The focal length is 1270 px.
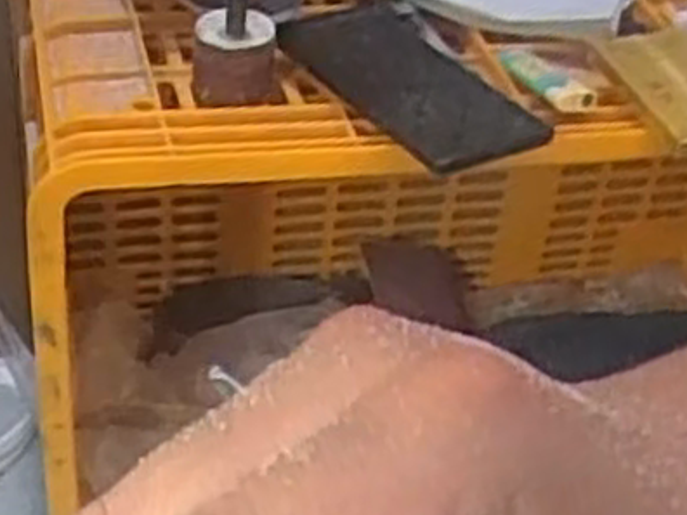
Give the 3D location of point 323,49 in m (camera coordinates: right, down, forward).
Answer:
(-0.012, -0.118, 0.725)

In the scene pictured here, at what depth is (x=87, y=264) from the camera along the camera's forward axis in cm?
112.7

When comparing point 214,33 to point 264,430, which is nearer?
point 264,430

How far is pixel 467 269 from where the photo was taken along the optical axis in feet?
4.107

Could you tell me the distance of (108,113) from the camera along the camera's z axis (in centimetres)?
67.5

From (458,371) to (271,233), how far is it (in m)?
0.990

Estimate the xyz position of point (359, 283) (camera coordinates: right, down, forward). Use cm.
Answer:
(1.5, 2.5, 123.1)

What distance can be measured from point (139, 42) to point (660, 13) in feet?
1.074

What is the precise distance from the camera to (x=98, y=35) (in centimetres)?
74.9

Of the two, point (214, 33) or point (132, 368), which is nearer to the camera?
point (214, 33)

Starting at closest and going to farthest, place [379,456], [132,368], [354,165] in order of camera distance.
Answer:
1. [379,456]
2. [354,165]
3. [132,368]

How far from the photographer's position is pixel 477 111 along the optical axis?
646 millimetres

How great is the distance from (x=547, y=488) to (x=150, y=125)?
50.3 centimetres

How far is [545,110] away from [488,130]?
7.6 centimetres

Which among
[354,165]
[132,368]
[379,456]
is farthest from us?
[132,368]

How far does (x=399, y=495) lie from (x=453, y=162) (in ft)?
1.541

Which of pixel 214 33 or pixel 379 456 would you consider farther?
pixel 214 33

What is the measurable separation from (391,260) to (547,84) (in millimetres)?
535

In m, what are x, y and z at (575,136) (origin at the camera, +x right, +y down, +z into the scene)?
(0.120, -0.063, 0.674)

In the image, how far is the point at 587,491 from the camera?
7.32 inches

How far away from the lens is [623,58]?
2.366 feet

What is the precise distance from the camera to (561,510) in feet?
0.597

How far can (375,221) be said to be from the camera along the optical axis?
3.911 ft
